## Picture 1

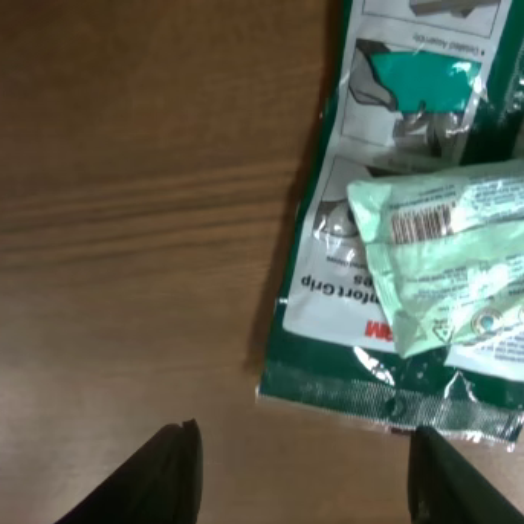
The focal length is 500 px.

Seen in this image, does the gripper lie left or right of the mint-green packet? left
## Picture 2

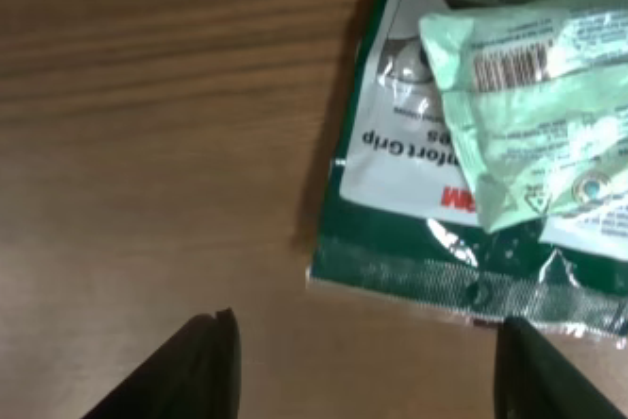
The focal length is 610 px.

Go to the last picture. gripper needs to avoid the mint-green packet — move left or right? left
